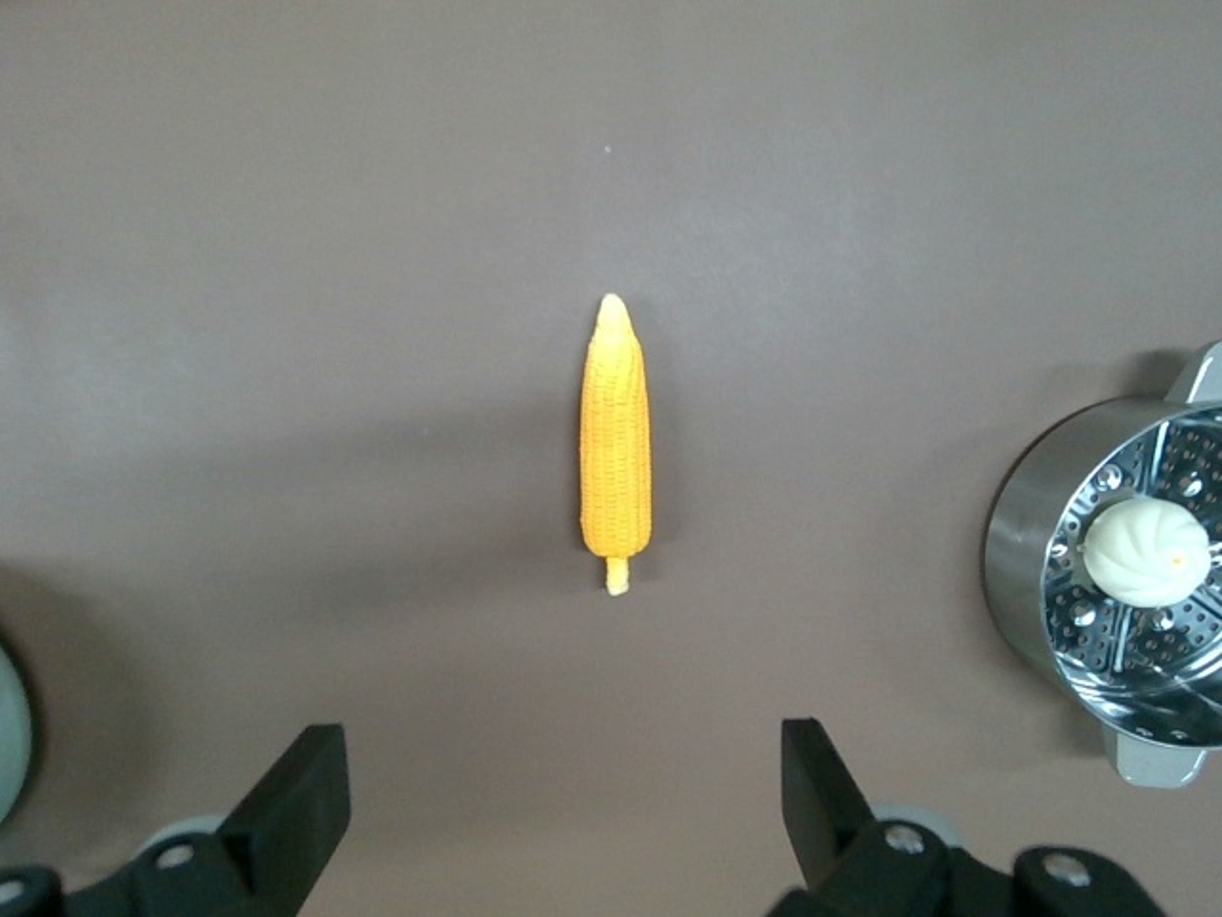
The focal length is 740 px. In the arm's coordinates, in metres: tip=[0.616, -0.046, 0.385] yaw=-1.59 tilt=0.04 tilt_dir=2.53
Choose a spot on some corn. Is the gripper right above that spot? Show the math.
Corn: pixel (617, 472)
Going straight down, the gripper lands at: (604, 476)
Offset right in the image ≈ 0.009 m
Offset up in the image ≈ 0.002 m
Image right, in the arm's axes = (cos(yaw), sin(yaw)) = (cos(-1.59), sin(-1.59)) = (-0.019, -1.000)
Image up, in the arm's axes = (-sin(yaw), cos(yaw)) = (1.000, -0.019)
Move = offset right × image right + offset up × image up = 0.009 × (-0.019, -1.000) + 0.002 × (1.000, -0.019) = (0.002, -0.009) m
New position = tip + move = (0.616, -0.046) + (0.002, -0.009) = (0.618, -0.055) m
Distance to move = √(0.002² + (-0.009)²) = 0.009 m
Lined up (within 0.02 m)? 0.009 < 0.02, so yes
